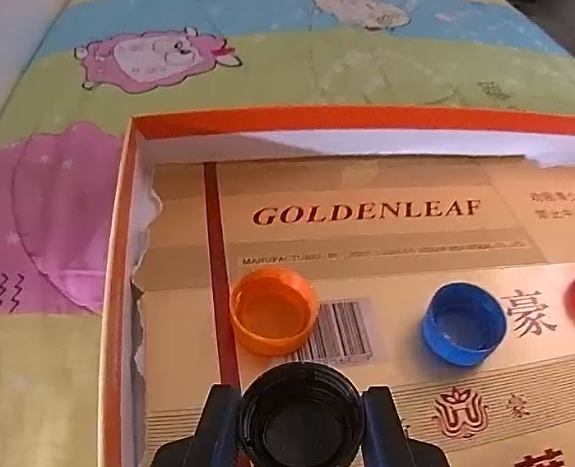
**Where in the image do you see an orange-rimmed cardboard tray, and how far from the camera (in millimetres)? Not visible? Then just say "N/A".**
(371, 117), 250 mm

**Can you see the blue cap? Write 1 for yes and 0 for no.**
1

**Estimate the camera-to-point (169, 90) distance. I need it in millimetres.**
314

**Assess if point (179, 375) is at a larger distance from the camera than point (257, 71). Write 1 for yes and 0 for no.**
0

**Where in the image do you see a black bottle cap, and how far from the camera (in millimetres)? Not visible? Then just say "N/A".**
(300, 436), 117 mm

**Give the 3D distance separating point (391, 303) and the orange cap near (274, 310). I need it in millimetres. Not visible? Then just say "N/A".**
47

